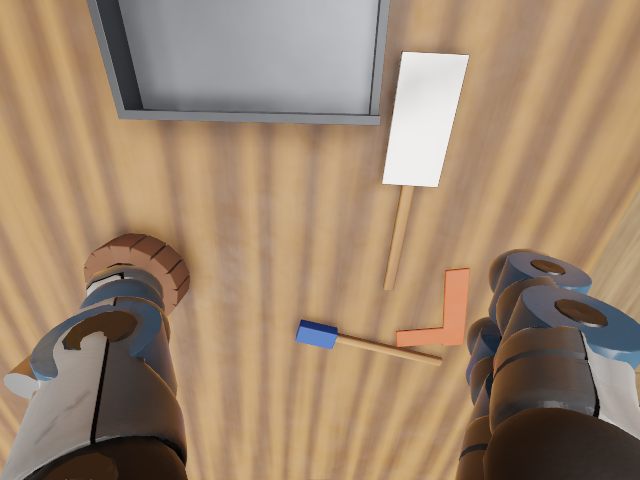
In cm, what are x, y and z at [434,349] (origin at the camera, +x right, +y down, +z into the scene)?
(16.9, 16.1, 42.1)

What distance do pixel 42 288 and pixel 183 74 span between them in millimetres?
370

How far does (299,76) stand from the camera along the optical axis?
26.7 centimetres

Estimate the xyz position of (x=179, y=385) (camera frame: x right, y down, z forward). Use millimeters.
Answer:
(-238, 247, 485)

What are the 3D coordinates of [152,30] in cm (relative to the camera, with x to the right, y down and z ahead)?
(-15.0, -18.8, 25.6)

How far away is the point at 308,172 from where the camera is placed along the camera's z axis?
0.31 m

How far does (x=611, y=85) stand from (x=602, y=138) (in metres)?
0.05

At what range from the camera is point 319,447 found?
54.9 cm

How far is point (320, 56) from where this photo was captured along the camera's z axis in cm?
25.9

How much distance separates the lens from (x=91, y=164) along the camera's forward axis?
1.050 ft

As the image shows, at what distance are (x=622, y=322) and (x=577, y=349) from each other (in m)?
0.02

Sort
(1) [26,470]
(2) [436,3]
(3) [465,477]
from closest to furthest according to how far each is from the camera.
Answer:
(1) [26,470] < (3) [465,477] < (2) [436,3]

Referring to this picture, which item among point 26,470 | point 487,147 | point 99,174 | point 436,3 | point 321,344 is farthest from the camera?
point 321,344

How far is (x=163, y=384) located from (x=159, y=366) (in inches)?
0.44

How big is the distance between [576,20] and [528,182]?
0.14 m

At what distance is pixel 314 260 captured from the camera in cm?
36.3

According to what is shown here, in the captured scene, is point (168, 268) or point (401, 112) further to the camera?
point (168, 268)

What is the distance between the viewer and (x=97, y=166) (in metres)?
0.32

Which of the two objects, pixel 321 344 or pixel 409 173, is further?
pixel 321 344

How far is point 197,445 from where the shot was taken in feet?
1.85

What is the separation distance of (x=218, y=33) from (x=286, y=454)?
26.88 inches

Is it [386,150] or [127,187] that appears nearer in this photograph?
[386,150]

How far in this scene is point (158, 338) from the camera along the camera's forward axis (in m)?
0.07
